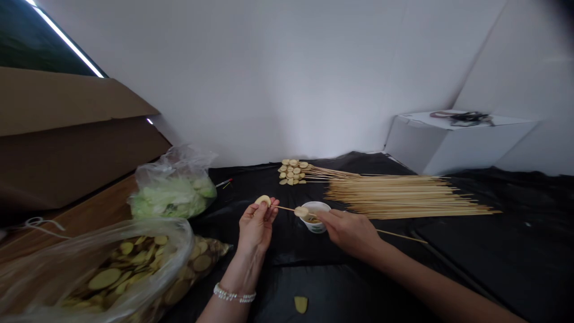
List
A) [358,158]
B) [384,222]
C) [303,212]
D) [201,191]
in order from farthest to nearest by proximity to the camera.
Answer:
[358,158] > [201,191] > [384,222] > [303,212]

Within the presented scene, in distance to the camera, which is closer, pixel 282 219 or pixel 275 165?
pixel 282 219

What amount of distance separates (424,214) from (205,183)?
2.069 feet

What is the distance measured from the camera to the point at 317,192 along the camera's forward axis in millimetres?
481

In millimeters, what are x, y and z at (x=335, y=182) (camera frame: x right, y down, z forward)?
(156, 89, 505)

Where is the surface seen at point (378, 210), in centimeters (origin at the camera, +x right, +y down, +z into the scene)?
(23.3, 16.9, 37.8)

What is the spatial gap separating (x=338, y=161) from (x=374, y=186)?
0.239 meters

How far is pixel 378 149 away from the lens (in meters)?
0.672

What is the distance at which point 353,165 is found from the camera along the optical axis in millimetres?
607

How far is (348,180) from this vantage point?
19.54 inches

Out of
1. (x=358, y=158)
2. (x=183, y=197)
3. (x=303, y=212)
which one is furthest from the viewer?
(x=358, y=158)

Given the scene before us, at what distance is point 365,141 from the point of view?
2.171ft

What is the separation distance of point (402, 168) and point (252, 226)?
580 millimetres

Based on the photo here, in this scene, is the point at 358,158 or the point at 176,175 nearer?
the point at 176,175

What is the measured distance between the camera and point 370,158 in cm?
63.9

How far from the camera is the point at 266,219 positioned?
0.326 m

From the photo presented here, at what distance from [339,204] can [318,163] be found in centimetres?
29.6

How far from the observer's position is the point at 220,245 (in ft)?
1.092

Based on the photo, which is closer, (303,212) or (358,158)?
(303,212)

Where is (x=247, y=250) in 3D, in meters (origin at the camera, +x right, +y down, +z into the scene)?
(-0.079, 0.200, 0.244)

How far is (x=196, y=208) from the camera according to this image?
42.2cm

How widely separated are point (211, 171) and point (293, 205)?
1.756 ft

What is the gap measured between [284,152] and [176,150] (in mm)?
403
